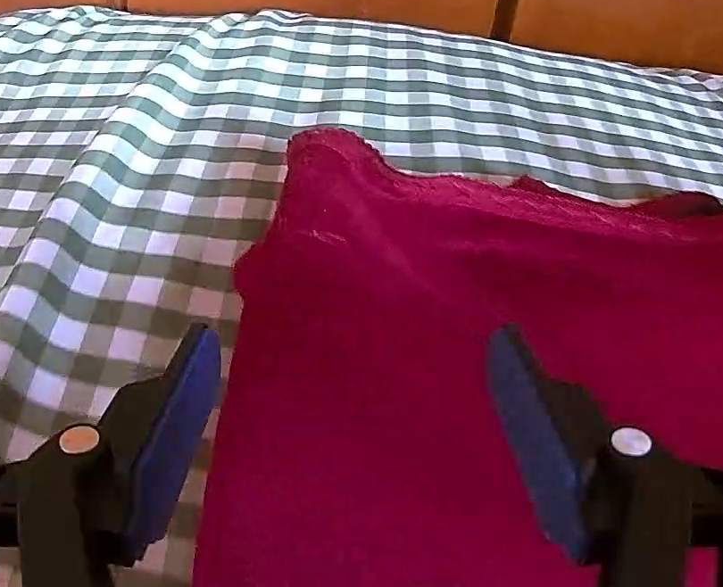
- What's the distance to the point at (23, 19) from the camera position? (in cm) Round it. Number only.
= 39
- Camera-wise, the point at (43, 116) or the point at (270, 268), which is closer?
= point at (270, 268)
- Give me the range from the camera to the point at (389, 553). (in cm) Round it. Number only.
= 14
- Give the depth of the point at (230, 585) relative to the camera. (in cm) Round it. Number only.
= 14
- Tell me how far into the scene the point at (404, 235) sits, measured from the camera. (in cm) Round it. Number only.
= 22
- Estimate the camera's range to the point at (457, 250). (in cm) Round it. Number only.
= 23
